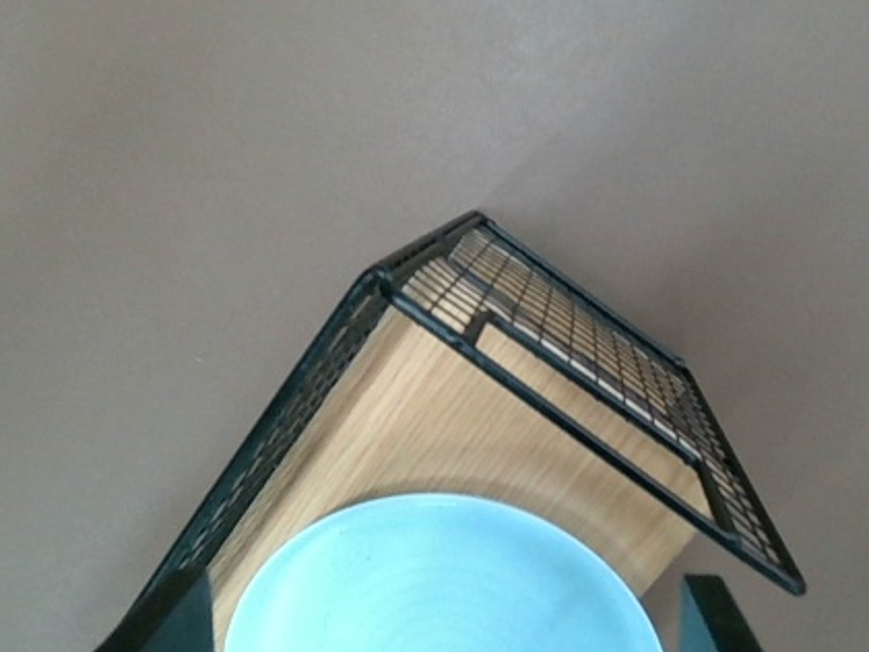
[INFO] the pale blue plate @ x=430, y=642 along-axis offset from the gripper tips: 16.6 cm.
[INFO] up-down alignment to the pale blue plate, tool frame: Down: 10.5 cm.
[INFO] lateral move to align with the pale blue plate: Left: 2.0 cm.
